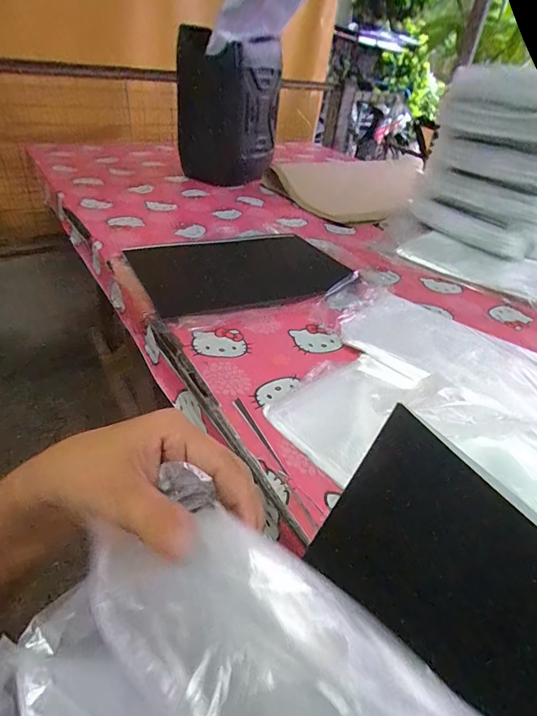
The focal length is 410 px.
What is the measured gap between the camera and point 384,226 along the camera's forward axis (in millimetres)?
1027

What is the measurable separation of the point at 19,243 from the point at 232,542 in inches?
65.19

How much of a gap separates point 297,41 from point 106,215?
1.439 m

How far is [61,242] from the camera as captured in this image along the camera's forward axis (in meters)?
1.389

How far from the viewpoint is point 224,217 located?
1044mm

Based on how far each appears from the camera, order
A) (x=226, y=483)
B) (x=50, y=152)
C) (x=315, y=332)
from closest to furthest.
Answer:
(x=226, y=483)
(x=315, y=332)
(x=50, y=152)

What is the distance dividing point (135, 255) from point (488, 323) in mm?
676

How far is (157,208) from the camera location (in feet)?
3.289

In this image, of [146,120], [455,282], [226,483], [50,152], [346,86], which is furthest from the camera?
[346,86]

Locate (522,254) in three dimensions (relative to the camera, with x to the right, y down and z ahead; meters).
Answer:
(0.580, -0.237, 0.940)

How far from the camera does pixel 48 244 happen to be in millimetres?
1460

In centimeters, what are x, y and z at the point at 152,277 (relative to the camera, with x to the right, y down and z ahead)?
(-24.0, -16.8, 85.2)

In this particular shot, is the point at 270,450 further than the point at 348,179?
No

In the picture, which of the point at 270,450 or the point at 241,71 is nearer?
the point at 270,450

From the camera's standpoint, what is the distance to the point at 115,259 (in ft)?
2.439

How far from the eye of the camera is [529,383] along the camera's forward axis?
0.575 metres

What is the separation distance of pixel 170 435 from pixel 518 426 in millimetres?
423

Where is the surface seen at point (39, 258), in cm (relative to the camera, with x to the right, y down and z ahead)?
(-84.7, -37.0, 152.1)

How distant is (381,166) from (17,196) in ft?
4.059

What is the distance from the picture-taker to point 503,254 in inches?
37.78

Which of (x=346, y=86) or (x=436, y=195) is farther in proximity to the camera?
(x=346, y=86)

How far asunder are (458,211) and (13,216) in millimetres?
1413

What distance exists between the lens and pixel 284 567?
16.0cm
